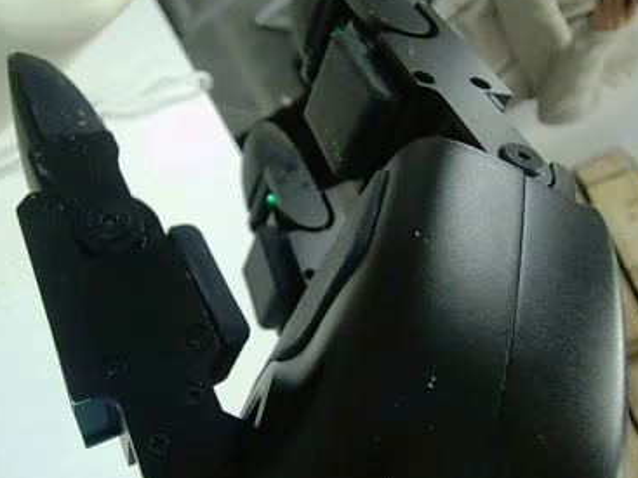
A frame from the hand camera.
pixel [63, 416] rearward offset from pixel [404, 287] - 7.3 inches
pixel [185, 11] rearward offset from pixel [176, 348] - 93.0 inches
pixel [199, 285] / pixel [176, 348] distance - 0.4 inches
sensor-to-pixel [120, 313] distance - 2.8 inches
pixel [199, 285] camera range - 3.1 inches
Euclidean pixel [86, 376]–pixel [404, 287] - 1.7 inches
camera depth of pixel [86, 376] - 2.6 inches
